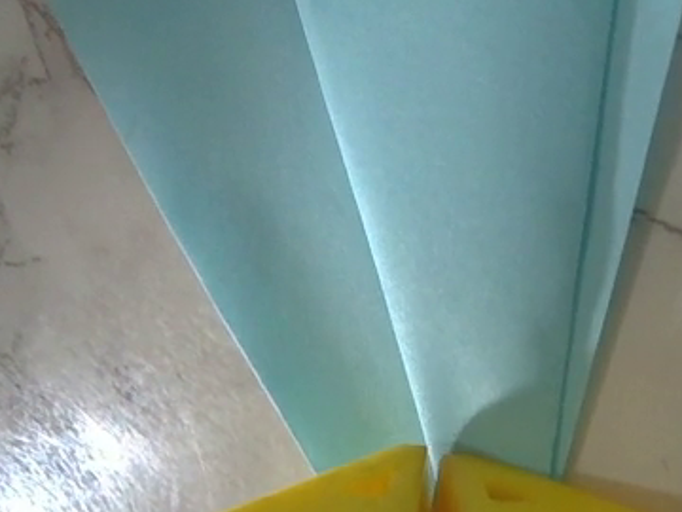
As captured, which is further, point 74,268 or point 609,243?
point 74,268

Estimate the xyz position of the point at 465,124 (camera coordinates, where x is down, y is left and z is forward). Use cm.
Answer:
(-1.4, -1.4, 8.0)

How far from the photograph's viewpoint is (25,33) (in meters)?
0.13

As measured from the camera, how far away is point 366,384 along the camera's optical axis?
9.8 centimetres

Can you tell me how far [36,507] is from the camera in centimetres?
15.9

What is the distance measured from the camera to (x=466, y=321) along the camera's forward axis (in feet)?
0.28

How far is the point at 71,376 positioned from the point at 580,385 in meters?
0.10

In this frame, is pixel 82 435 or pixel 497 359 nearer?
pixel 497 359

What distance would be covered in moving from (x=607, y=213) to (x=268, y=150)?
4.6 centimetres

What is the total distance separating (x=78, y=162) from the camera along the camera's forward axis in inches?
4.97

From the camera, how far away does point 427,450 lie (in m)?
0.09

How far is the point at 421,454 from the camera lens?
0.09 metres

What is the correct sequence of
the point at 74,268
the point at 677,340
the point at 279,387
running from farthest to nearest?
the point at 74,268 → the point at 279,387 → the point at 677,340

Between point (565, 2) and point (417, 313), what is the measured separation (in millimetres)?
40

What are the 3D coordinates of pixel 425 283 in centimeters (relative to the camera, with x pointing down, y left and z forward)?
(0.3, -1.0, 8.9)

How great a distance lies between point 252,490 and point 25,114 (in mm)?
73

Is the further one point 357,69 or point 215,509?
point 215,509

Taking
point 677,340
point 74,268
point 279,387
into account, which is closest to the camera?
point 677,340

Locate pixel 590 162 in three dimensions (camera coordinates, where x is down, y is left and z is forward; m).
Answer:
(-0.009, -0.025, 0.072)

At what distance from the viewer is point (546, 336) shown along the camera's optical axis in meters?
0.08

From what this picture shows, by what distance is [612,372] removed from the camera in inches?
3.03

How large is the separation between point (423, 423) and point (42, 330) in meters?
0.08

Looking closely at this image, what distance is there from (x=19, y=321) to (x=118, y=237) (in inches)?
1.46
